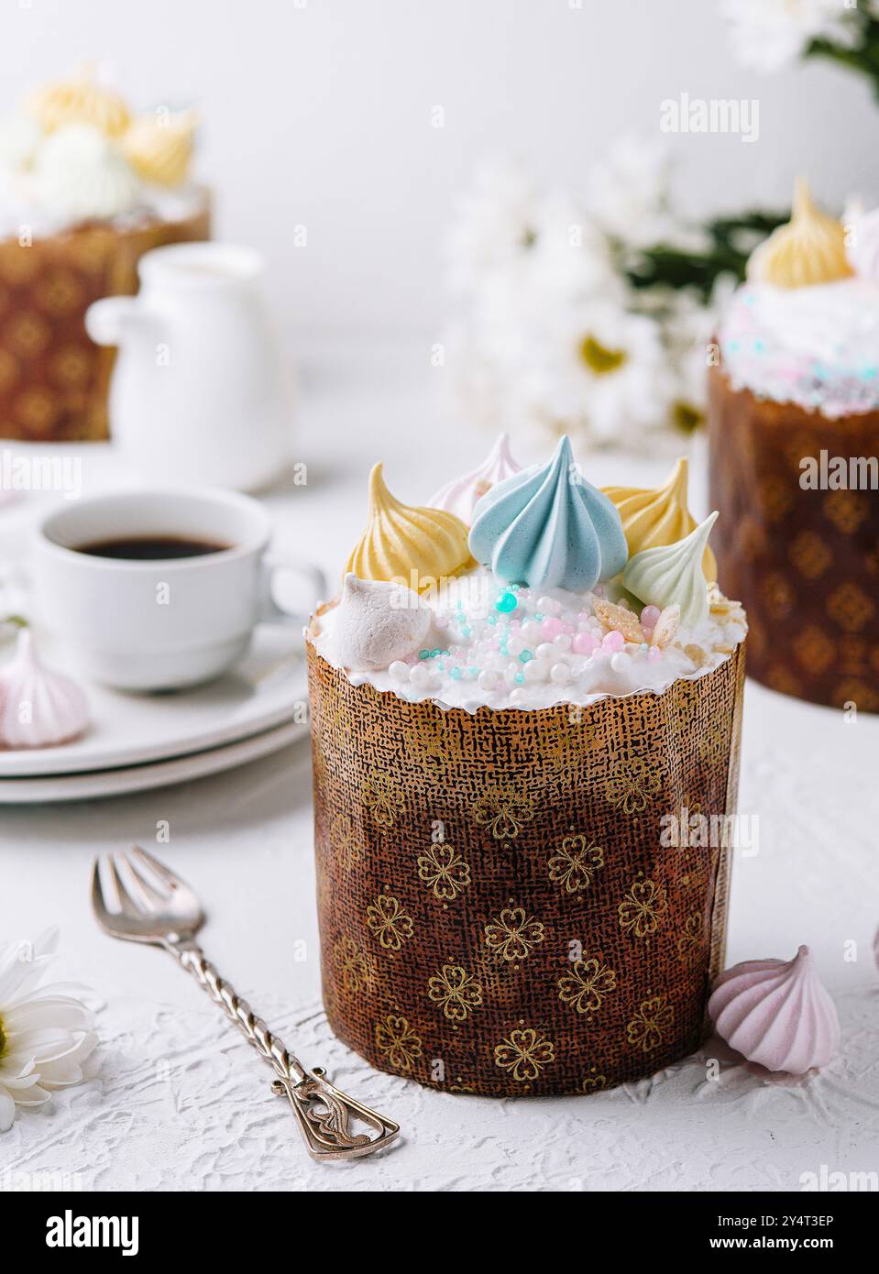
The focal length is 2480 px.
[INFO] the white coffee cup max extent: 79 millimeters.
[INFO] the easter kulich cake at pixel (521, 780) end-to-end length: 138 millimeters.
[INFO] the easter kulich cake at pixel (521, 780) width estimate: 89 millimeters.
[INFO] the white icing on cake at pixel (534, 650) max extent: 89 millimeters.
